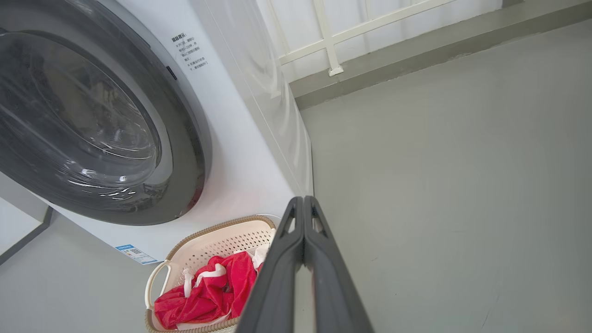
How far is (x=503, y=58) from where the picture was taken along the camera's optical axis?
2.779 ft

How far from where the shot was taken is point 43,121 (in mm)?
432

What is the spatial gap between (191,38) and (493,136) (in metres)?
0.757

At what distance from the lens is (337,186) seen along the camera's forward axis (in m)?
0.698

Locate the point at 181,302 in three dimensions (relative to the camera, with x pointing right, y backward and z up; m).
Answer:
(-0.242, -0.465, -0.292)

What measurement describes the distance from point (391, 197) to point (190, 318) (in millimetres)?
536

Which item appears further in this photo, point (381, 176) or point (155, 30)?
point (381, 176)

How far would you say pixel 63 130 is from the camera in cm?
45.3

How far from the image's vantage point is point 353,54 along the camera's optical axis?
122.4 centimetres

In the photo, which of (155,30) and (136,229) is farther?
(136,229)

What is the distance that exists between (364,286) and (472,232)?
24.7 cm

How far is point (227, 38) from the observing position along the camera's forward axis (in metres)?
0.366

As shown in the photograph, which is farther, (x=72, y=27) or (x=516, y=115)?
(x=516, y=115)

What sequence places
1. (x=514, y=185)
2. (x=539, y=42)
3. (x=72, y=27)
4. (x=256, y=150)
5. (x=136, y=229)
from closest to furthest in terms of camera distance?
(x=72, y=27) < (x=256, y=150) < (x=514, y=185) < (x=136, y=229) < (x=539, y=42)

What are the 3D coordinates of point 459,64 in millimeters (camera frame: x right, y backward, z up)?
(694, -941, 425)

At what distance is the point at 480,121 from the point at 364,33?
2.524 feet

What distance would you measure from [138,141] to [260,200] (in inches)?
11.09

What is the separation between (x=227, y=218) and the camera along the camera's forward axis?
55.8 cm

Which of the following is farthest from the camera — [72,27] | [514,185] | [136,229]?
[136,229]

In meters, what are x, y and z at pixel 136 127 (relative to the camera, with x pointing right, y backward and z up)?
(-0.313, -0.436, 0.071)

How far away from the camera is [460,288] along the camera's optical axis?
389 mm

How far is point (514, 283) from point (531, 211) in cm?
16.4

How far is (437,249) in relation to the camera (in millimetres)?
453
